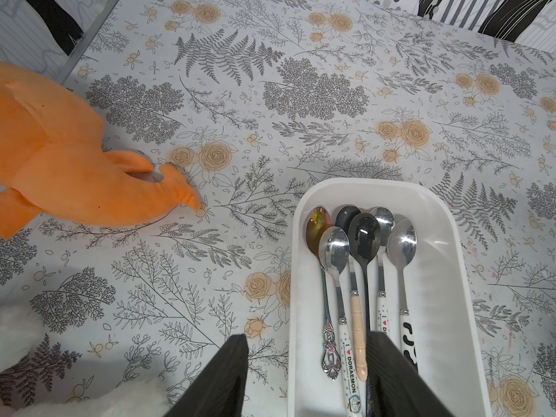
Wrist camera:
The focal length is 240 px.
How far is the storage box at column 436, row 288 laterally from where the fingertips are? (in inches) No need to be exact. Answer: right by 6
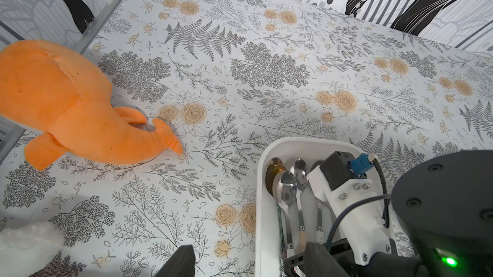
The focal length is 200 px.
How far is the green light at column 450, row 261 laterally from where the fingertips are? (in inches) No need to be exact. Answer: right by 4
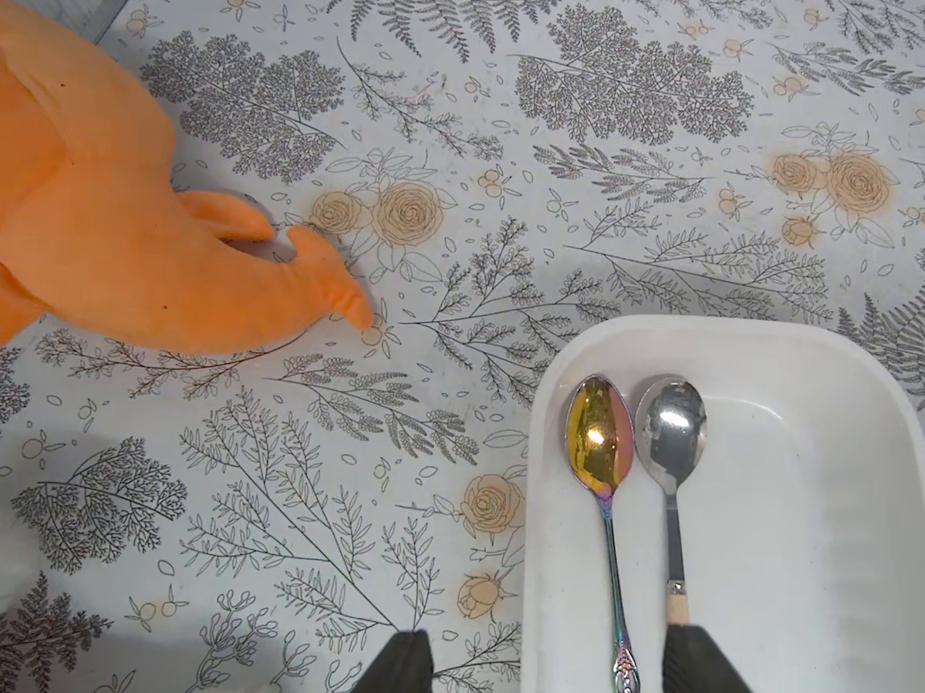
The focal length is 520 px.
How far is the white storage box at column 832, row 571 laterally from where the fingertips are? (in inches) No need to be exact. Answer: right by 6
